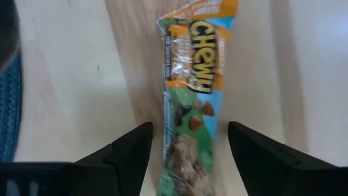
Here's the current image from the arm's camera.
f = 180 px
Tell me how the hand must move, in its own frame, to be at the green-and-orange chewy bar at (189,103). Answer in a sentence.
Reaching the green-and-orange chewy bar at (189,103) means the fingers travel 3 mm left, 23 mm up and 15 mm back.
